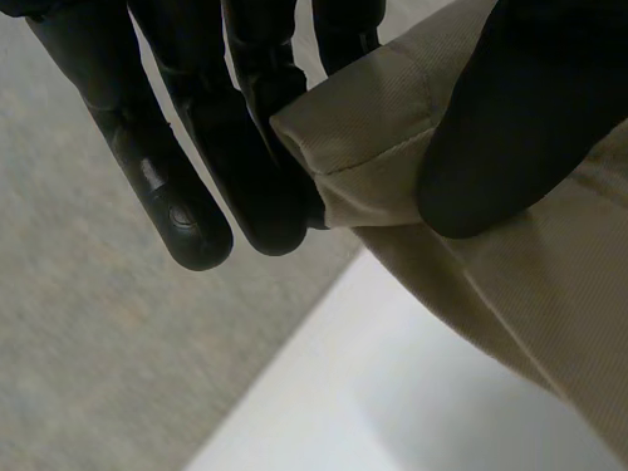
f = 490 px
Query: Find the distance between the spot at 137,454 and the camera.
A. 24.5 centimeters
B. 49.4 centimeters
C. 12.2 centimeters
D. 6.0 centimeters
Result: B
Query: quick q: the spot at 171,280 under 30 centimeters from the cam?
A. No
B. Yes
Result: A
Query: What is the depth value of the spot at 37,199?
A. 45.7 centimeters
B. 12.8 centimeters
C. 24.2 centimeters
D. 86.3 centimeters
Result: A
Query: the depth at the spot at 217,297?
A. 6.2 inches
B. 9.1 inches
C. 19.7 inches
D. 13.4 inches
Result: C
